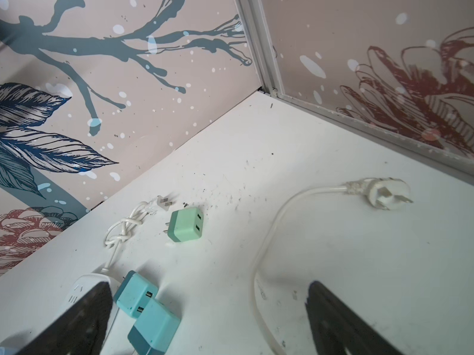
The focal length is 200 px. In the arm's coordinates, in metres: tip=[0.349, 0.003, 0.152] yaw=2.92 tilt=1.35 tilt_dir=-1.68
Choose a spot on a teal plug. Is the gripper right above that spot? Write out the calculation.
Teal plug: pixel (151, 335)
Where the gripper would land: (283, 352)
Error right in the picture ≈ -0.128 m
Error up in the picture ≈ 0.020 m
Picture right, in the arm's axes = (cos(yaw), sin(yaw)) = (cos(2.92), sin(2.92)) = (-0.976, 0.220)
Picture up, in the arm's axes = (-sin(yaw), cos(yaw)) = (-0.220, -0.976)
Move = error right × picture right + error up × picture up = -0.128 × (-0.976, 0.220) + 0.020 × (-0.220, -0.976) = (0.121, -0.048) m
Goal = tip + move = (0.349, 0.003) + (0.121, -0.048) = (0.470, -0.045) m
Distance to move = √(0.121² + (-0.048)²) = 0.130 m
Lined up (within 0.02 m)? 0.130 ≥ 0.02, so no
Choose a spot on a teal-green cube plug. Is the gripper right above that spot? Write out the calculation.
Teal-green cube plug: pixel (187, 219)
Where the gripper would land: (283, 352)
Error right in the picture ≈ -0.092 m
Error up in the picture ≈ 0.147 m
Picture right, in the arm's axes = (cos(yaw), sin(yaw)) = (cos(2.92), sin(2.92)) = (-0.976, 0.220)
Picture up, in the arm's axes = (-sin(yaw), cos(yaw)) = (-0.220, -0.976)
Move = error right × picture right + error up × picture up = -0.092 × (-0.976, 0.220) + 0.147 × (-0.220, -0.976) = (0.057, -0.164) m
Goal = tip + move = (0.349, 0.003) + (0.057, -0.164) = (0.406, -0.161) m
Distance to move = √(0.057² + (-0.164)²) = 0.174 m
Lined up (within 0.02 m)? 0.174 ≥ 0.02, so no
